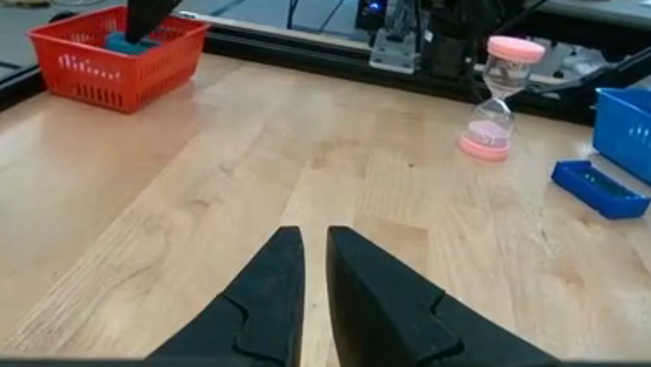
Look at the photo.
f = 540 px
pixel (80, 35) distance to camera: 49 cm
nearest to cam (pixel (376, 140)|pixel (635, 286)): pixel (635, 286)
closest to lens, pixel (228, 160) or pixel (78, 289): pixel (78, 289)
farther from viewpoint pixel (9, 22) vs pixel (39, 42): pixel (9, 22)
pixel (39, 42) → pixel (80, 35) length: 8 cm
